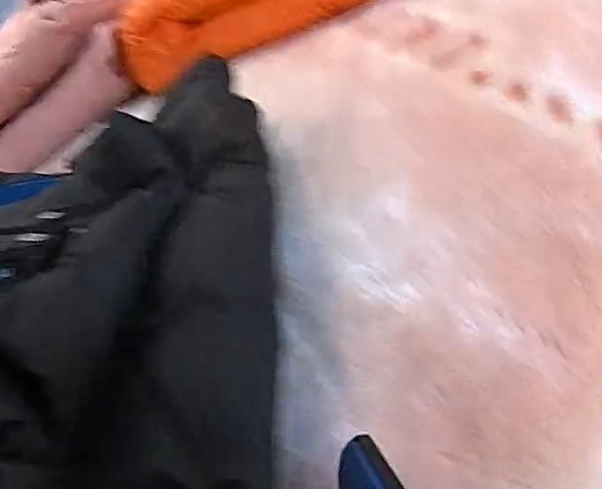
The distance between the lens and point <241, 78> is 12.8 inches.
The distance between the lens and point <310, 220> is 7.9 inches.
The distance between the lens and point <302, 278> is 7.3 inches.
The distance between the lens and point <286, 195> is 8.6 inches.
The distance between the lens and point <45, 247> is 6.3 inches.
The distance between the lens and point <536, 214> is 5.8 inches.
